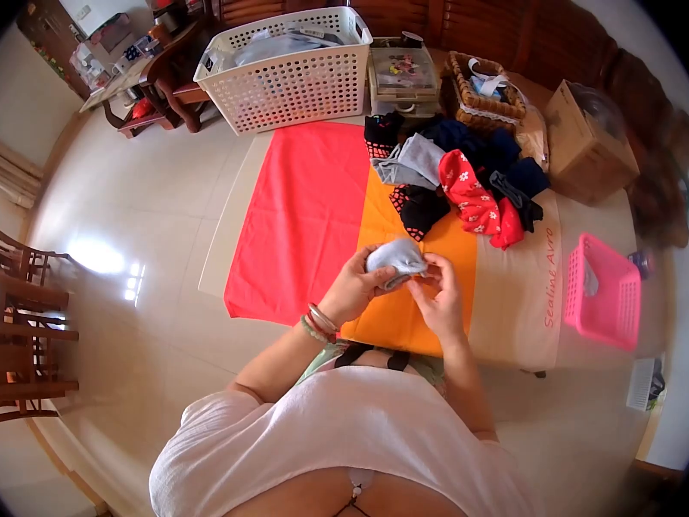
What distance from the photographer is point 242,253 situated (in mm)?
481

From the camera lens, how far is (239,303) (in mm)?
456

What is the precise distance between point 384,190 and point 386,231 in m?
0.083

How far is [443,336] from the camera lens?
353mm

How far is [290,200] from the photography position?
0.496 m

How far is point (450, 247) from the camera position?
1.519 feet

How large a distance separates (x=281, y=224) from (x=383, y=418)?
376 mm

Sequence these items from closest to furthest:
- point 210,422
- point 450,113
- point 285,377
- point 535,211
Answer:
point 210,422, point 285,377, point 535,211, point 450,113

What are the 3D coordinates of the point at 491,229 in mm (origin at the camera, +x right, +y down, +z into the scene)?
(280, -57, 445)

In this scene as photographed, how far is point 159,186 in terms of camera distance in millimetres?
1173

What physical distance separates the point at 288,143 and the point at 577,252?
26.73 inches

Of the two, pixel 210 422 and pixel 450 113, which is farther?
pixel 450 113

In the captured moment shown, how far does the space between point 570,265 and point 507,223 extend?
21.2cm

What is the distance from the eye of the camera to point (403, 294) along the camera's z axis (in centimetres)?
44.4

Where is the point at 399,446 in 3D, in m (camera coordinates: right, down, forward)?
(0.055, 0.176, 0.200)

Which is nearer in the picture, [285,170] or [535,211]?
[535,211]

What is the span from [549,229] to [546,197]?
83 mm

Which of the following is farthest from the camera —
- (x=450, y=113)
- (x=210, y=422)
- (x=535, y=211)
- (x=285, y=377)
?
(x=450, y=113)

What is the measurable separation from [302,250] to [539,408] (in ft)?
3.056

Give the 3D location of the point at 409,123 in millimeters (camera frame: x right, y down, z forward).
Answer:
(141, -290, 504)

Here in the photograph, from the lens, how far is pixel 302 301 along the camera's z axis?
0.450 metres

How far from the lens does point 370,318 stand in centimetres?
43.5
